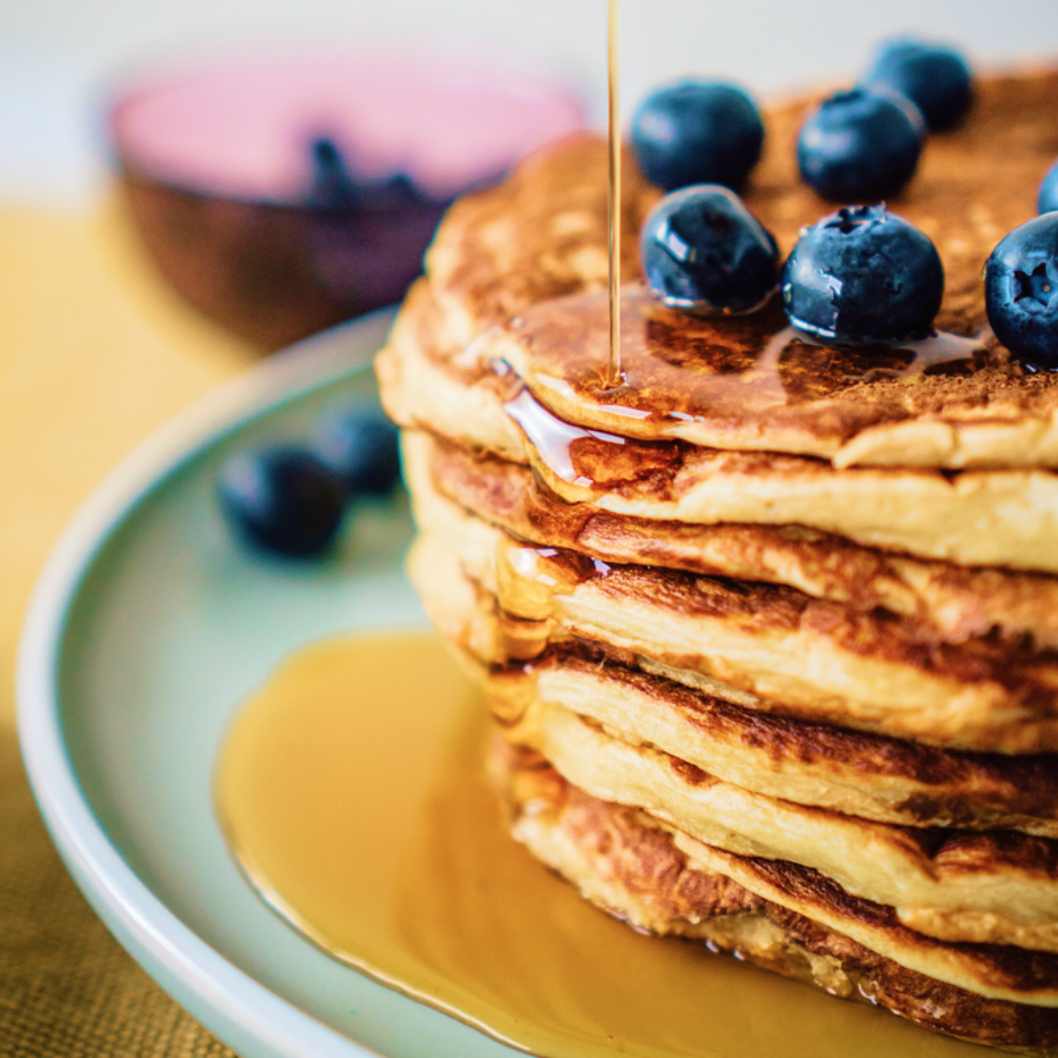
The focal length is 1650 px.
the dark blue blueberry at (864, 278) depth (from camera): 16 centimeters
